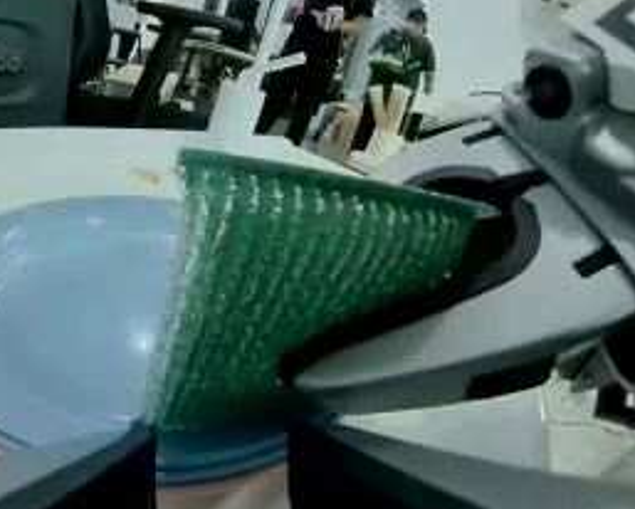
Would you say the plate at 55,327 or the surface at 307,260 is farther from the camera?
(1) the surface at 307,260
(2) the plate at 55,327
2
